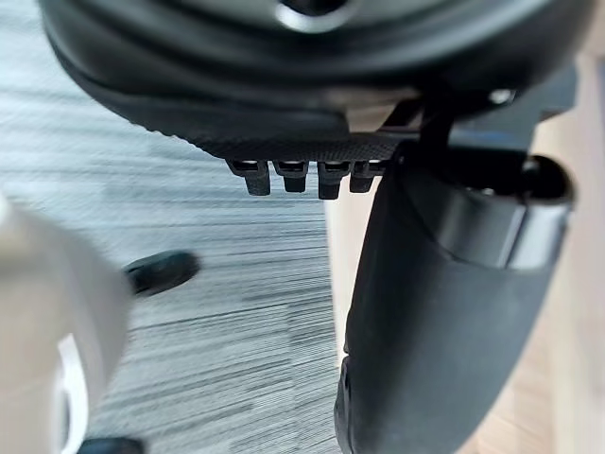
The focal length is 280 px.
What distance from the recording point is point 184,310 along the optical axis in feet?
1.777

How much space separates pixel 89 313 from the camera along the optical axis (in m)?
0.189

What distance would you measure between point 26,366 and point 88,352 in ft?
0.116

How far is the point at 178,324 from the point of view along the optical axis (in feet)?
1.754

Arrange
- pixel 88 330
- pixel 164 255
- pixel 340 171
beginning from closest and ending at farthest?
1. pixel 340 171
2. pixel 88 330
3. pixel 164 255

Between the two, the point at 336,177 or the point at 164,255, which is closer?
the point at 336,177

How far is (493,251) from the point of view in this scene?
4.5 cm

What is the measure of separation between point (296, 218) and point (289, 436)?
477 mm

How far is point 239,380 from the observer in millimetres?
577

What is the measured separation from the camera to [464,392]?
5.7 centimetres

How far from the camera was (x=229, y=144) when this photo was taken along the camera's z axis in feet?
0.248

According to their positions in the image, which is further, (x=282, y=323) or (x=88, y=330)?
(x=282, y=323)

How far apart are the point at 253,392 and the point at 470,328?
633mm

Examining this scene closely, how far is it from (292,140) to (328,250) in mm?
624

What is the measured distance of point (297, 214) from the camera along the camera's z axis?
65.8 cm

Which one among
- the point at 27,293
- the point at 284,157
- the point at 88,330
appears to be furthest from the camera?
the point at 88,330

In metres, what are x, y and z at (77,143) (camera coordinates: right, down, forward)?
(-0.410, -0.169, 0.486)

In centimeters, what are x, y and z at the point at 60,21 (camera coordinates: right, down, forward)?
(-3.9, -3.3, 4.2)

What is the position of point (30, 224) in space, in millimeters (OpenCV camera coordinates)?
(-173, -10, 170)

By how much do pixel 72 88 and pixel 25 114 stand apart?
0.282 feet

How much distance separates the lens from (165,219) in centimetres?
53.8

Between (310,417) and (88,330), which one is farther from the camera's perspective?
(310,417)

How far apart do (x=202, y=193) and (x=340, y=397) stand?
563 millimetres
